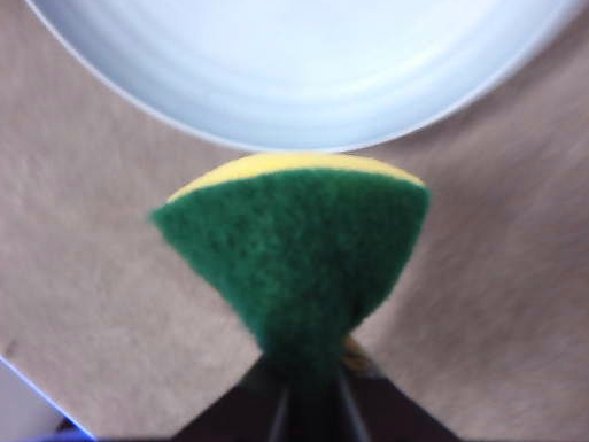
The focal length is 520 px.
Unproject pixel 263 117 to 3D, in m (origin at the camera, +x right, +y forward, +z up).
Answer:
(-0.014, 0.231, 0.046)

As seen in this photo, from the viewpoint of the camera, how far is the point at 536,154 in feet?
0.717

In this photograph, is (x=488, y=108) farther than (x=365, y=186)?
Yes

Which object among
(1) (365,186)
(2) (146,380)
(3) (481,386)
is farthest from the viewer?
(2) (146,380)

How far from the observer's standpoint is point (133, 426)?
0.228 metres

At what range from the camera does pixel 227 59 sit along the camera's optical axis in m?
0.238

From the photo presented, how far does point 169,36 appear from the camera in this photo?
239 millimetres

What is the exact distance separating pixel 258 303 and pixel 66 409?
0.588 feet

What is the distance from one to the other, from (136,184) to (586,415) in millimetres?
216

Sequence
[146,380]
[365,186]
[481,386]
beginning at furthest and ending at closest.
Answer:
[146,380], [481,386], [365,186]

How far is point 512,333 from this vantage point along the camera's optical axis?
210 mm

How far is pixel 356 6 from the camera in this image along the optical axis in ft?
0.766

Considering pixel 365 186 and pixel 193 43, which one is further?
pixel 193 43

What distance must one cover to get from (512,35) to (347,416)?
18.9cm

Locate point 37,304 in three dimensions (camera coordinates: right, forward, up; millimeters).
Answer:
(-118, 242, -39)

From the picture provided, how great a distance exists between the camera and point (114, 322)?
0.235m

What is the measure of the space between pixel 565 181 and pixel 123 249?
196 mm

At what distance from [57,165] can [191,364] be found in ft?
0.370

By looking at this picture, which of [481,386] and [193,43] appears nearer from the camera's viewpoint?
[481,386]

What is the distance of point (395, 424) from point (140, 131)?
199 mm

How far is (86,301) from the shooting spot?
0.239 metres

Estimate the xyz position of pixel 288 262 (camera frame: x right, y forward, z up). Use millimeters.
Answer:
(-1, 96, -8)

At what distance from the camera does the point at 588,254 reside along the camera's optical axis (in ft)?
0.689
